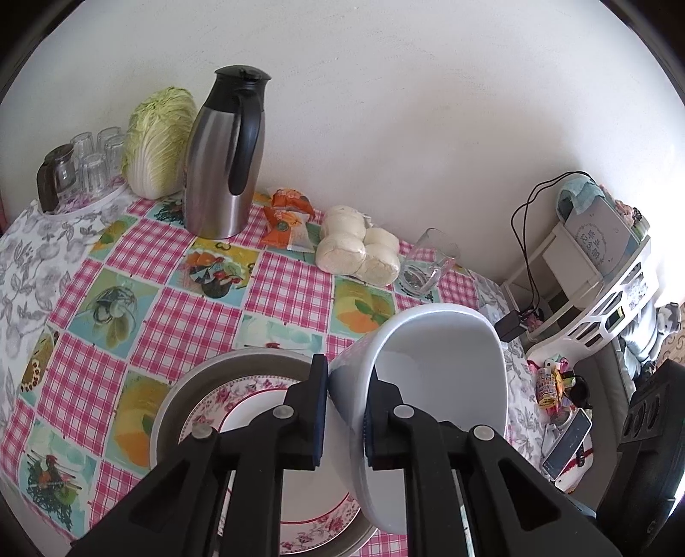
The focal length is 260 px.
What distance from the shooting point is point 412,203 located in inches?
22.46

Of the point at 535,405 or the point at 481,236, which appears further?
the point at 481,236

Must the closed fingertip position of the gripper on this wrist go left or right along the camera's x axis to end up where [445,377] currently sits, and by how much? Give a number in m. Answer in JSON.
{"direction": "right", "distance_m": 0.066}

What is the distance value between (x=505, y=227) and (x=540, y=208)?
0.12 metres

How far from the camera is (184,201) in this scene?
349 mm

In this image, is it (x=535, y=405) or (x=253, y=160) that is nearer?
(x=253, y=160)

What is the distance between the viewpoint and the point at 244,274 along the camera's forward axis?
0.38 meters

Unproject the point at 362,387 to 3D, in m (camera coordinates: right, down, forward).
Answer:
(0.007, 0.031, 0.085)

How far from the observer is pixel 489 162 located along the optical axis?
473 mm

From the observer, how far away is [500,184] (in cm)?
51.1

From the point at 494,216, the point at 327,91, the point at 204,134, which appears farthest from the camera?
the point at 494,216

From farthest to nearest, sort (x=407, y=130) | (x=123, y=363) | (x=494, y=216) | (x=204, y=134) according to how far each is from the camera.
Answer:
(x=494, y=216) > (x=407, y=130) > (x=204, y=134) > (x=123, y=363)

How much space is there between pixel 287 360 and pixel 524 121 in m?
0.66

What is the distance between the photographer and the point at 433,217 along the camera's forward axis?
59.6 cm

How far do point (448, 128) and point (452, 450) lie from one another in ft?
1.85

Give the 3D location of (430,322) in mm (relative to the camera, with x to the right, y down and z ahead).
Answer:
(44, 13, 123)

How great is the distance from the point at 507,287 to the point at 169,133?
913 mm

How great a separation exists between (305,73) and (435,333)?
1.628ft

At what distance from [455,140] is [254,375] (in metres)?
0.56

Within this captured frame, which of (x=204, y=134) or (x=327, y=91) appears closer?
(x=204, y=134)

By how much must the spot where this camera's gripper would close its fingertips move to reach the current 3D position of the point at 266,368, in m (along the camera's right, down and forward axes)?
(-0.076, 0.040, 0.123)

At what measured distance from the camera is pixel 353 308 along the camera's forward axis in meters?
0.41

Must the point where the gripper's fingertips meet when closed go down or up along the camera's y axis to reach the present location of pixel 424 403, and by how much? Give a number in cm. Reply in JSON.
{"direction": "down", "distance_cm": 3.6}

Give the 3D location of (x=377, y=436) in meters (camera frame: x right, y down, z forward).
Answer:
(0.011, 0.042, 0.070)

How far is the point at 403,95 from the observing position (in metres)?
0.39

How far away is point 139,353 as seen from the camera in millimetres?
241

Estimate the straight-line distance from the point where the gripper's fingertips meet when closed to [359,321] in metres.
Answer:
0.27
